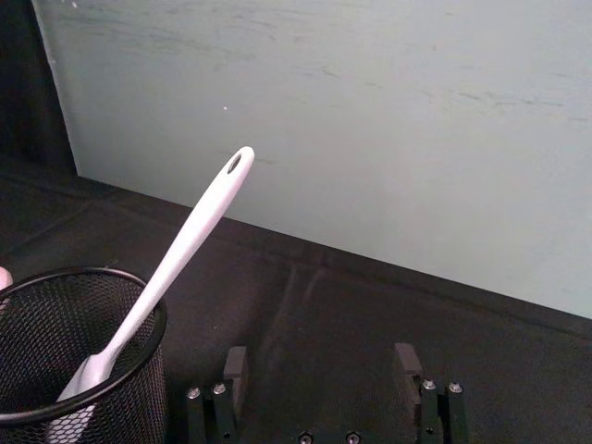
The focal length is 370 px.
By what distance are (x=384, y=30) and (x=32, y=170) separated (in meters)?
0.546

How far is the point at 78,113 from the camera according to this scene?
0.828 meters

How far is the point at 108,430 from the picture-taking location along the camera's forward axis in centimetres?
16.2

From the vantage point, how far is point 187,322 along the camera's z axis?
12.39 inches

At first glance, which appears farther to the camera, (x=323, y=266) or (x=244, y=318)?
(x=323, y=266)

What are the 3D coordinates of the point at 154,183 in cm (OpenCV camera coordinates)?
(-33.4, -9.2, 85.7)

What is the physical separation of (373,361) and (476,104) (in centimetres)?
46.5

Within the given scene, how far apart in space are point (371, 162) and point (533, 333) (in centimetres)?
40.6

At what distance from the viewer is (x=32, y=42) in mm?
715

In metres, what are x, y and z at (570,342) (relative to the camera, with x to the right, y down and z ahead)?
(0.252, 0.110, 0.331)

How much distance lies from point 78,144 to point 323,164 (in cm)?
60.7

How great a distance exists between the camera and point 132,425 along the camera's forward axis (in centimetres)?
17.5

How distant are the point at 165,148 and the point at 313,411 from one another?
68.2 cm

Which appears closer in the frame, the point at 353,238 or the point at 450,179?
the point at 450,179

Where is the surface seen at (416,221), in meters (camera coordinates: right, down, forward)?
(0.234, -0.002, 0.703)

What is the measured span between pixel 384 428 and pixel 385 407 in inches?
0.63

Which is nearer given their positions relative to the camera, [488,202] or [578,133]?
[578,133]

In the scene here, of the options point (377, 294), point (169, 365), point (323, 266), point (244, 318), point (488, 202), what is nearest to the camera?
point (169, 365)

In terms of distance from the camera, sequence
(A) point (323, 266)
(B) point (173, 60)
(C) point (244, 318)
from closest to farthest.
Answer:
(C) point (244, 318) < (A) point (323, 266) < (B) point (173, 60)

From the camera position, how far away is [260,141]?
2.359ft

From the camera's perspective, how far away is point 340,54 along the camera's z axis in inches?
23.52

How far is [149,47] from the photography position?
694 mm

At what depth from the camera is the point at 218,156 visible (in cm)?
76.5
